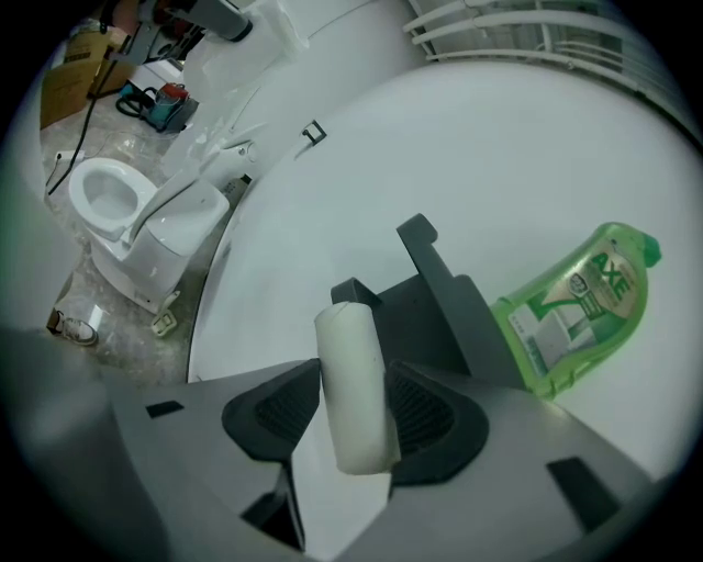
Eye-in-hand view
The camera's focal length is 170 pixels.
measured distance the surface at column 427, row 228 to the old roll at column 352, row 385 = 4 inches
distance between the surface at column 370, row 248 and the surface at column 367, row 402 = 8 inches
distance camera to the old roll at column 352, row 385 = 3 inches
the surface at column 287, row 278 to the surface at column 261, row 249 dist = 9 inches
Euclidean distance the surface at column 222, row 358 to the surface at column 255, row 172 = 62 inches
